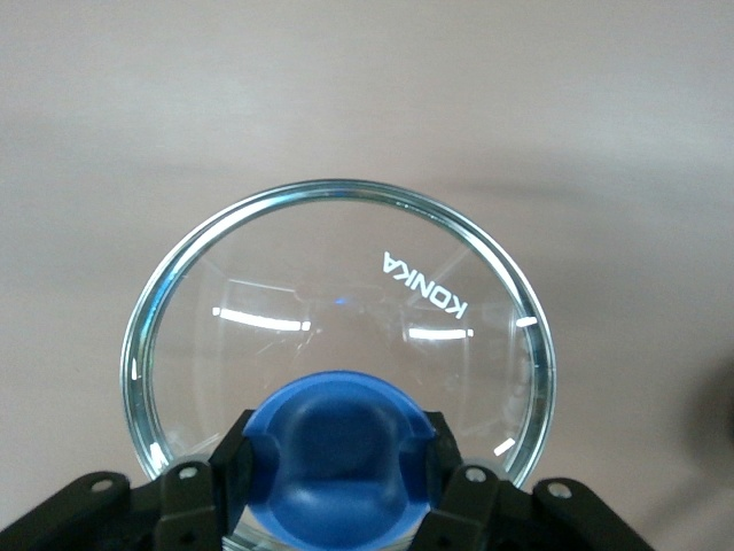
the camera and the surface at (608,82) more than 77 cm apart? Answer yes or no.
No
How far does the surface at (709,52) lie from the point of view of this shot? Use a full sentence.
The range from the camera to the surface at (709,52) is 35.0 cm.
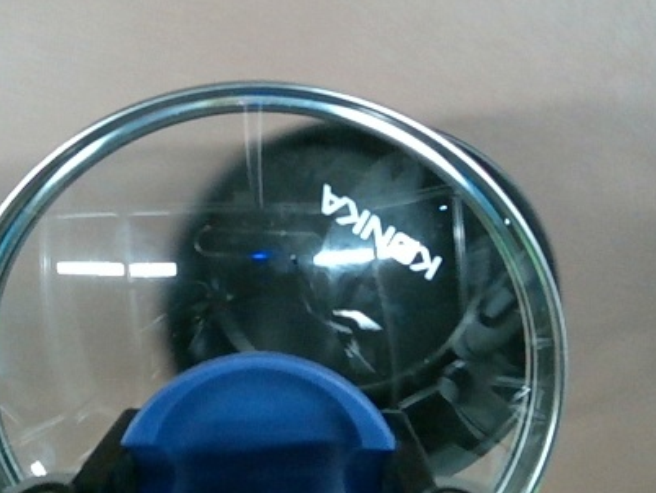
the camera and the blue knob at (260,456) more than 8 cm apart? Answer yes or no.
Yes
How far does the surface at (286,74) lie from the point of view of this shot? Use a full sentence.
The range from the camera to the surface at (286,74) is 32.4 cm.
